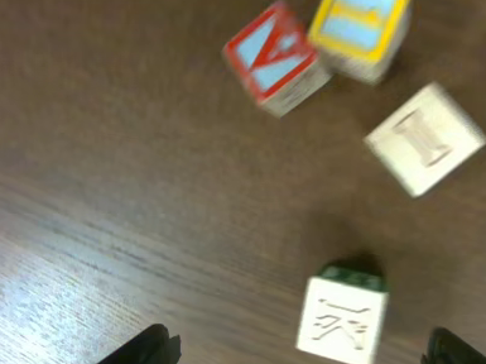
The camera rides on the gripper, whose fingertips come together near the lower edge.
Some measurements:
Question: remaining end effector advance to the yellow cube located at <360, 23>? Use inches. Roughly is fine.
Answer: 4

